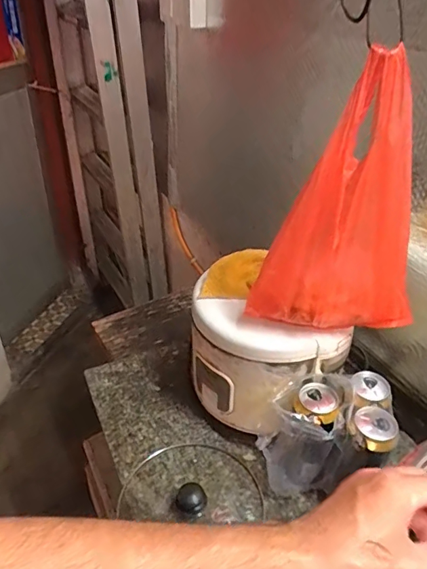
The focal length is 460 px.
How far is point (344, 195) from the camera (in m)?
0.521
